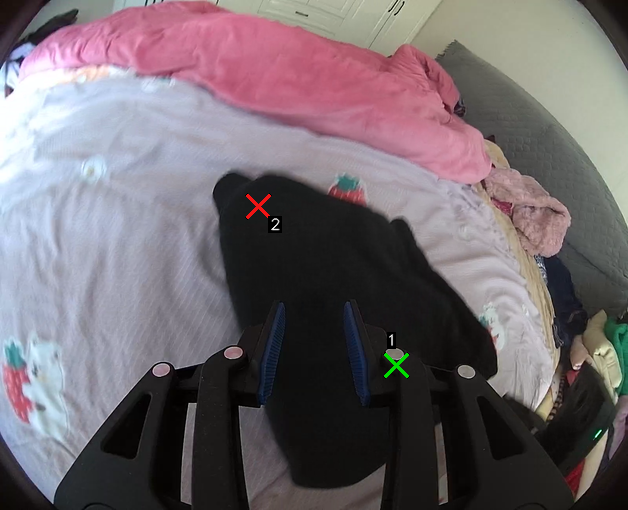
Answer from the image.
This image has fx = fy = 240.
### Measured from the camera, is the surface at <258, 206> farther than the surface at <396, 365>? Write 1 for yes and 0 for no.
1

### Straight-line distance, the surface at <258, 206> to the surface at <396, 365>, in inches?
My estimate is 7 inches.

